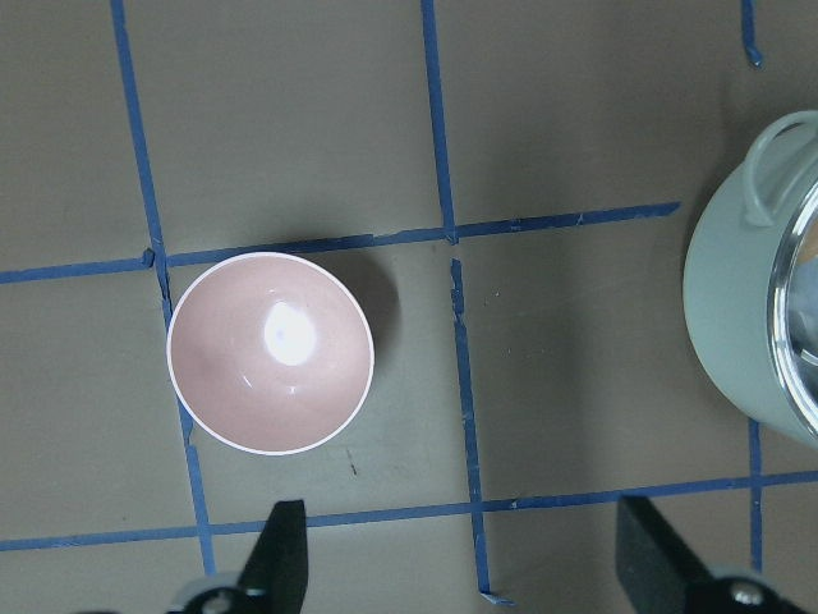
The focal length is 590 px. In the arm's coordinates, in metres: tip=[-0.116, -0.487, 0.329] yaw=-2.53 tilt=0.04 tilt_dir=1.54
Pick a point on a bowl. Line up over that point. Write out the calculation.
Bowl: at (271, 352)
Going straight down, the gripper lands at: (438, 322)
Offset right in the picture ≈ -0.137 m
Offset up in the picture ≈ -0.023 m
Picture right, in the arm's axes = (cos(yaw), sin(yaw)) = (cos(-2.53), sin(-2.53)) = (-0.819, -0.574)
Picture up, in the arm's axes = (-sin(yaw), cos(yaw)) = (0.574, -0.819)
Move = offset right × picture right + offset up × picture up = -0.137 × (-0.819, -0.574) + (-0.023) × (0.574, -0.819) = (0.099, 0.097) m
Goal = tip + move = (-0.116, -0.487) + (0.099, 0.097) = (-0.017, -0.390) m
Distance to move = √(0.099² + 0.097²) = 0.139 m
Lined up to begin with (within 0.02 m)? 0.139 ≥ 0.02, so no
